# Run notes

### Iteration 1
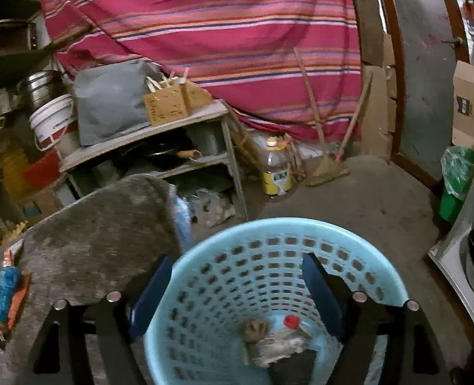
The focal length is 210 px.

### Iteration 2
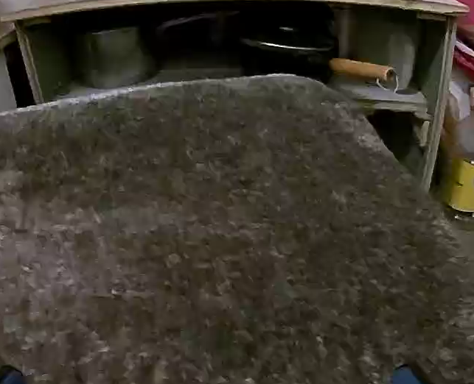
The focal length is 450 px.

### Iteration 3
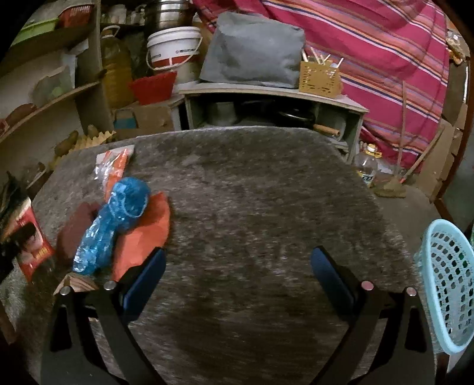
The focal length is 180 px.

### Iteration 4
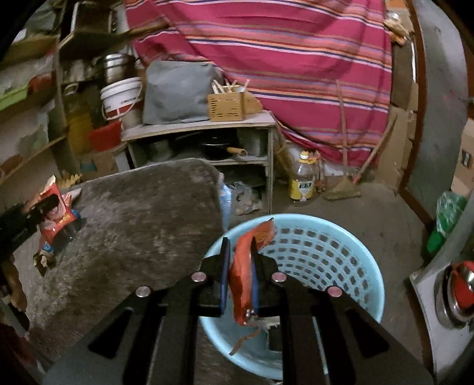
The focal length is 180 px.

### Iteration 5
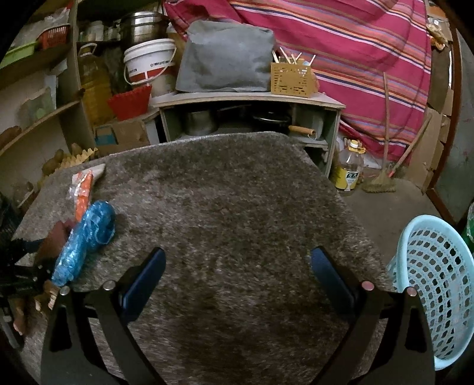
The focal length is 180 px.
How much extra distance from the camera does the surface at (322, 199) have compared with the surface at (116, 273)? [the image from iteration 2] approximately 43 mm
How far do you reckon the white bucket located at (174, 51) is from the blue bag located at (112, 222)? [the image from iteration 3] approximately 906 mm
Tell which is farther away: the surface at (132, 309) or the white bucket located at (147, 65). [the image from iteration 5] the white bucket located at (147, 65)
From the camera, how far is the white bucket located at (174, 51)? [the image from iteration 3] approximately 651 mm
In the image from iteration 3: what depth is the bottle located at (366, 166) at approximately 855 mm
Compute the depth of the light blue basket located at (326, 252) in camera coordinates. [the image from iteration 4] approximately 287 mm
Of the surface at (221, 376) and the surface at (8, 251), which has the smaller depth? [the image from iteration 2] the surface at (221, 376)
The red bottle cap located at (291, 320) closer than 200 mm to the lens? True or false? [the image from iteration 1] false
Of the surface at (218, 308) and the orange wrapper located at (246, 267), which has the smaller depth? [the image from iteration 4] the surface at (218, 308)
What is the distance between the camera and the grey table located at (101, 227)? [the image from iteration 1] approximately 313 mm
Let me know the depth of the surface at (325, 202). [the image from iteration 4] approximately 1119 mm
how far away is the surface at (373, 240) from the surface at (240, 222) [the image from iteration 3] approximately 161 mm
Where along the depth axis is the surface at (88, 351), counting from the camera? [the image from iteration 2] approximately 189 mm
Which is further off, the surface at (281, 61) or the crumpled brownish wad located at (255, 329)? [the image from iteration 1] the surface at (281, 61)
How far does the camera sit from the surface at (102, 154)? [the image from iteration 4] approximately 724 mm
